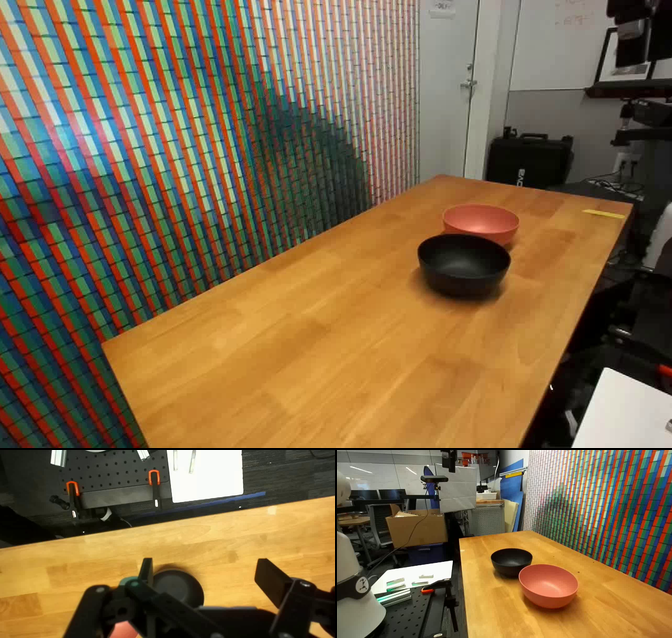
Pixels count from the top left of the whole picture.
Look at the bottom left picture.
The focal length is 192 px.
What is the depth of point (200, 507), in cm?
145.3
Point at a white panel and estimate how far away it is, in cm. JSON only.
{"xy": [206, 478], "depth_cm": 53.0}
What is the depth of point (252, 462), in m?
1.403
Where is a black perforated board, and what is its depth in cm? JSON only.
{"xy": [115, 474], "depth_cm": 52.6}
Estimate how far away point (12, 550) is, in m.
0.561
